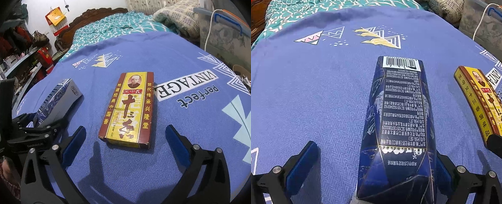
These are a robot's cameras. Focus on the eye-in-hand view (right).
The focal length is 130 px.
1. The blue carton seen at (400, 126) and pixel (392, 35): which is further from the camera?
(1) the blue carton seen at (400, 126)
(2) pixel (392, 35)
(2) pixel (392, 35)
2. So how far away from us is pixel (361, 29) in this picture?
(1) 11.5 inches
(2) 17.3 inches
(1) 11.5 inches
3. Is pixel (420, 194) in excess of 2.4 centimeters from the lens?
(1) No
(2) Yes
(2) Yes
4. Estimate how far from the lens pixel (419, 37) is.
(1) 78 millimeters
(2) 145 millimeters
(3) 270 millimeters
(3) 270 millimeters
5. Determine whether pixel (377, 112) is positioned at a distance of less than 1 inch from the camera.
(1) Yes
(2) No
(2) No
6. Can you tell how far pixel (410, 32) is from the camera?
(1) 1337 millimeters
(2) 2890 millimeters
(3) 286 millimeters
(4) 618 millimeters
(3) 286 millimeters
